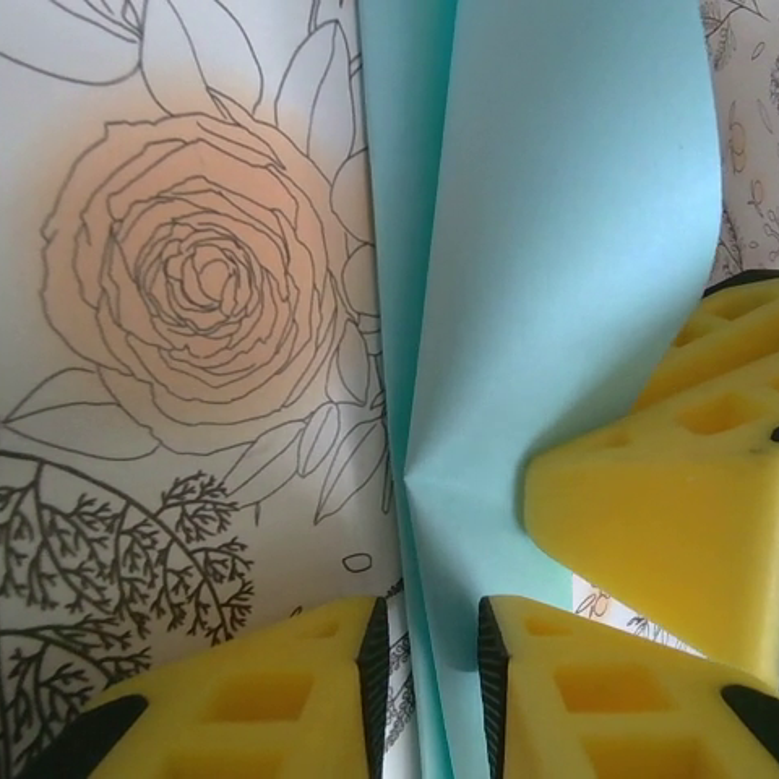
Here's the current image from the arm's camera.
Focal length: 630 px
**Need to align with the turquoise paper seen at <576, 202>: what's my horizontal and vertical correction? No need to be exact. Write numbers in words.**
Right: eighteen millimetres, up: fifty-eight millimetres

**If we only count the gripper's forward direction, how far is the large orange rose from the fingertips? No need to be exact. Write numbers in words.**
Seven millimetres

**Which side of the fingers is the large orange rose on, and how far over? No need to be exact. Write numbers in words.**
Left: twenty-nine millimetres

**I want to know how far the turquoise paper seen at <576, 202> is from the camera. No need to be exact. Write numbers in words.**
Eighty-two millimetres

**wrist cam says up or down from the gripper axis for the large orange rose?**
Up

